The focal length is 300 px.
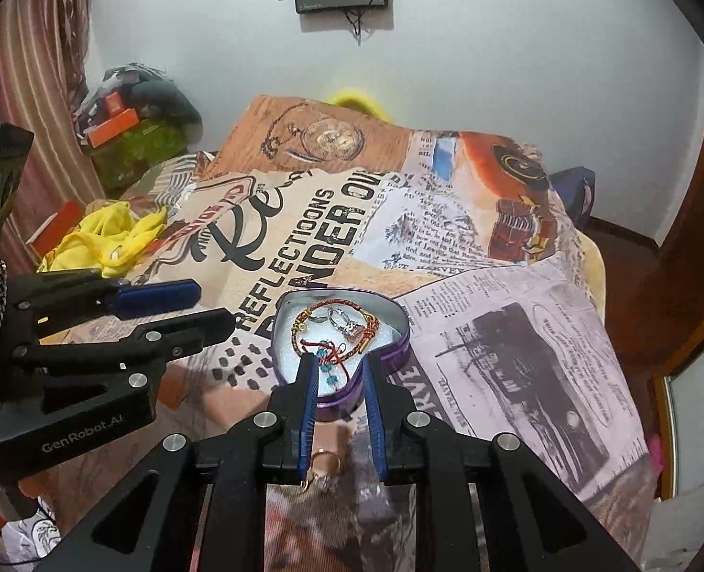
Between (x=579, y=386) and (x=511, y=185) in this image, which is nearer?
(x=579, y=386)

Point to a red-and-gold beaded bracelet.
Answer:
(326, 305)

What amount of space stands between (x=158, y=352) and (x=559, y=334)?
0.29m

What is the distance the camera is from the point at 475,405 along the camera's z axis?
0.588 ft

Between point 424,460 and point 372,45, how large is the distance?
4.675ft

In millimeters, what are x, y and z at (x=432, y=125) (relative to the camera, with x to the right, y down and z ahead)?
(383, -751, 1204)

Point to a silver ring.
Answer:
[345,325]

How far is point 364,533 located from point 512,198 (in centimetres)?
56.8

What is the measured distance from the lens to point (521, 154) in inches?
22.41

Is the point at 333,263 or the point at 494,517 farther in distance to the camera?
the point at 333,263

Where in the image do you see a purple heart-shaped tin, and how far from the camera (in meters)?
(396, 355), 0.197 meters

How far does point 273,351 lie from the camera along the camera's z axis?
0.19 metres

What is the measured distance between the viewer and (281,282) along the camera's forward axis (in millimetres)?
284

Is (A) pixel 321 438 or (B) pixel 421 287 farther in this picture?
(B) pixel 421 287

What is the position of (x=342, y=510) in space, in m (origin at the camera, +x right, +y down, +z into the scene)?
(-0.003, 0.132, 0.138)

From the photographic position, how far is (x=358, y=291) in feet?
0.76

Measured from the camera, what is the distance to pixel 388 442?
72 millimetres

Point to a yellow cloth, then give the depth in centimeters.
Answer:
(106,241), 46.4 centimeters

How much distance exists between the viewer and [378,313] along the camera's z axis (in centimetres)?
22.0

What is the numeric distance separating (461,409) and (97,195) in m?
2.00

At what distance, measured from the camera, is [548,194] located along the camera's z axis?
19.60 inches
